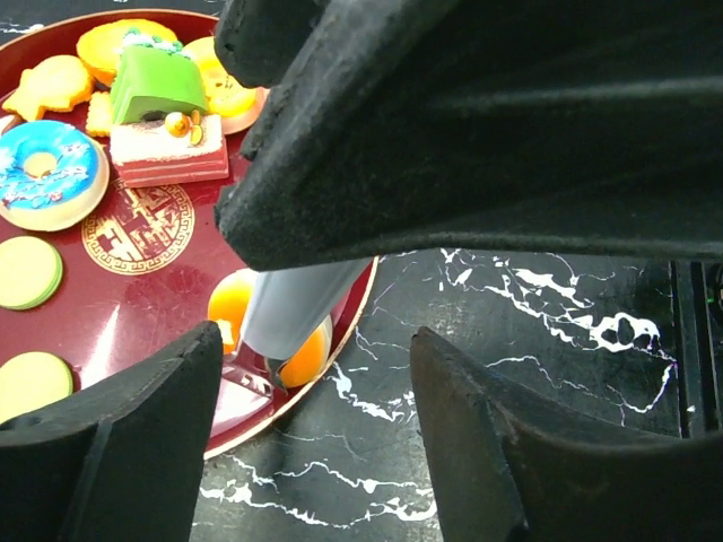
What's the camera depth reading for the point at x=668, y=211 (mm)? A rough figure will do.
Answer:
58 mm
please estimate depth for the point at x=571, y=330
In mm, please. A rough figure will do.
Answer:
311 mm
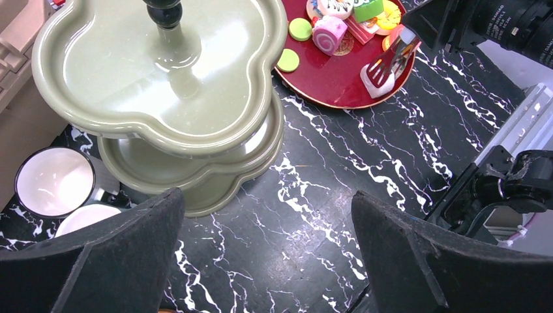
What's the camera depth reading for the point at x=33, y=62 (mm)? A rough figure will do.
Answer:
200 mm
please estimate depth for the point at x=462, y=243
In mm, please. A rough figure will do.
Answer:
77 mm
